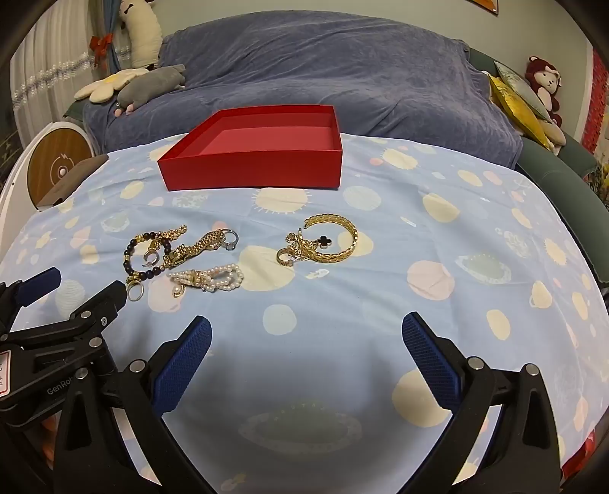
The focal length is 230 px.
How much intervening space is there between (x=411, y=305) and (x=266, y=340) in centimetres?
11.6

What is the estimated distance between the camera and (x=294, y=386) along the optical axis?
0.430 feet

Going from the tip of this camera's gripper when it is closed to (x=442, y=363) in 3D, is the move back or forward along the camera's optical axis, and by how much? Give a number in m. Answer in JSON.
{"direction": "back", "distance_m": 0.062}

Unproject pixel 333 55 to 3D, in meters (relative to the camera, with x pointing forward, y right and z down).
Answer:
(0.891, 0.146, -0.972)

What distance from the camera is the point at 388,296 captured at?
0.18 meters

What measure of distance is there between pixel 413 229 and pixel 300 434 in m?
0.22

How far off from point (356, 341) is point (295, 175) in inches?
7.59

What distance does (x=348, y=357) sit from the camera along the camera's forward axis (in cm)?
14.5

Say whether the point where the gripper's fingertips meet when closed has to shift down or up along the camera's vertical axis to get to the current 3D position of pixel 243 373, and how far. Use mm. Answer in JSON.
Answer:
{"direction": "down", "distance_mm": 48}

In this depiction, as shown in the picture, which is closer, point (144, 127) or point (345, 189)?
point (345, 189)

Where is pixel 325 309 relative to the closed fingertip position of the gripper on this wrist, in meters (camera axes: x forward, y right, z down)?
(0.041, 0.014, 0.011)

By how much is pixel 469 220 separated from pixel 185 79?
1575 millimetres

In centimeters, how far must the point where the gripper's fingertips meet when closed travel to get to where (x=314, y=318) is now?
4.1

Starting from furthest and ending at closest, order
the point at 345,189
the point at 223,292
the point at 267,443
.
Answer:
the point at 345,189 > the point at 223,292 > the point at 267,443

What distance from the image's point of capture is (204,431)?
0.340 ft

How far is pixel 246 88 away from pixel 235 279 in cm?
96.0

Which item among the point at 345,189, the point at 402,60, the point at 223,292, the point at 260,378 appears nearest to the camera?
the point at 260,378

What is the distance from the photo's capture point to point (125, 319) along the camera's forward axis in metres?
0.15

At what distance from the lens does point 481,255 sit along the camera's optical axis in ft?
0.67

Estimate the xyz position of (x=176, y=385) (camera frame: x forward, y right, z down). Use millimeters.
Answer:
(68, -49, 53)

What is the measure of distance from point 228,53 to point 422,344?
1.53m

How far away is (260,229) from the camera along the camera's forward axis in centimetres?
23.0

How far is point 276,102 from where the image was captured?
0.74m

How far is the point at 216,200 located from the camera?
0.860 ft

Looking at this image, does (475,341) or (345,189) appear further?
(345,189)

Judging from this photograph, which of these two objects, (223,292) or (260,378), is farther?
(223,292)

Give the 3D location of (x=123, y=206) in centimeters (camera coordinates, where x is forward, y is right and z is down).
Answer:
(26.2, -26.5, -5.9)
